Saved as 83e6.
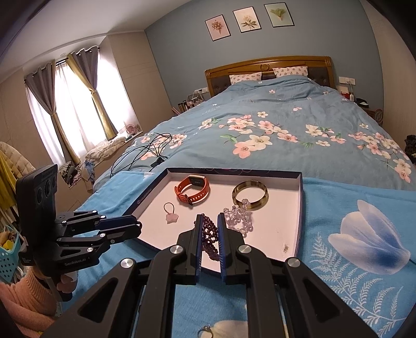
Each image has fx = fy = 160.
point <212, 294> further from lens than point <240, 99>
no
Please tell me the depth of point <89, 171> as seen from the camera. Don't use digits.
one hundred sixty-seven centimetres
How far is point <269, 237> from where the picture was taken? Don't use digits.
twenty centimetres
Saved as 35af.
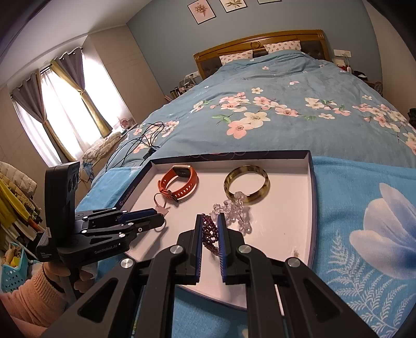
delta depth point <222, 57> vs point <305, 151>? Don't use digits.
one hundred forty-one centimetres
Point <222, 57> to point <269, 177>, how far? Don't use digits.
two hundred eight centimetres
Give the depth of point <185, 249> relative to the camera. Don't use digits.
eight centimetres
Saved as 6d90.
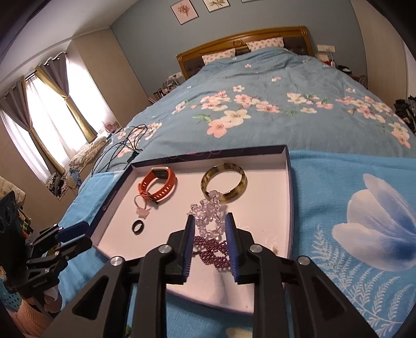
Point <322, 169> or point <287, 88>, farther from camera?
point <287, 88>
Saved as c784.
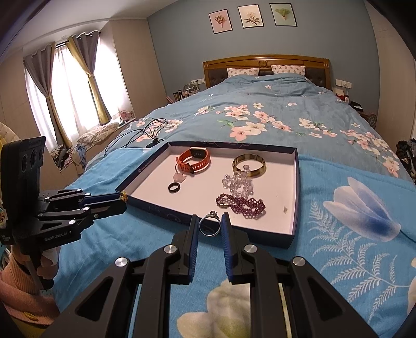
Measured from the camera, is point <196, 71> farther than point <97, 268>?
yes
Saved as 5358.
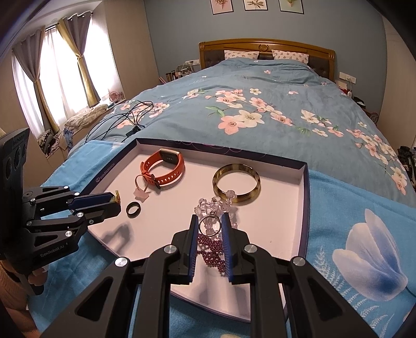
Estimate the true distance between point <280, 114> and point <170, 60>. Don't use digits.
two hundred forty-seven centimetres
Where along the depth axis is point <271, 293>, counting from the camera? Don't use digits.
five centimetres
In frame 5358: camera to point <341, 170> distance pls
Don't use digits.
twenty-nine centimetres
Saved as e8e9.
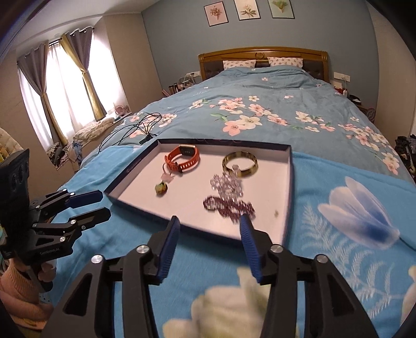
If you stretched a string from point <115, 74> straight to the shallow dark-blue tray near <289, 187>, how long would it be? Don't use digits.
two hundred seventy-one centimetres
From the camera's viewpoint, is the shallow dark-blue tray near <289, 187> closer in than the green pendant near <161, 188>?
yes
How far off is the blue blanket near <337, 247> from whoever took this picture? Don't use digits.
thirteen centimetres
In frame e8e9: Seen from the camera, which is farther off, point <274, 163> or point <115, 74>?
point <115, 74>
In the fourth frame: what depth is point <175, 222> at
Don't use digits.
twenty-two centimetres
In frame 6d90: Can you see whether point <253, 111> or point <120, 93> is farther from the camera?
point <120, 93>
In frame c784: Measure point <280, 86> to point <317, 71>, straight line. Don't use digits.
seventy-one centimetres
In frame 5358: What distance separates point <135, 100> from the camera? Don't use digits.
ninety-six centimetres
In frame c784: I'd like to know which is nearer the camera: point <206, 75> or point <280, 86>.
point <280, 86>
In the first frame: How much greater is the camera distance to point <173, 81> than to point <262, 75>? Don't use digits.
seventy-nine centimetres
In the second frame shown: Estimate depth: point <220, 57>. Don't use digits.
one hundred sixty-one centimetres
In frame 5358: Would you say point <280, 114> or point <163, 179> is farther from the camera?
point <280, 114>
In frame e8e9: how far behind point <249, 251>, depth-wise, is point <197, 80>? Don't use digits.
two hundred ten centimetres
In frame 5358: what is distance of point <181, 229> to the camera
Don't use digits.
seventeen centimetres
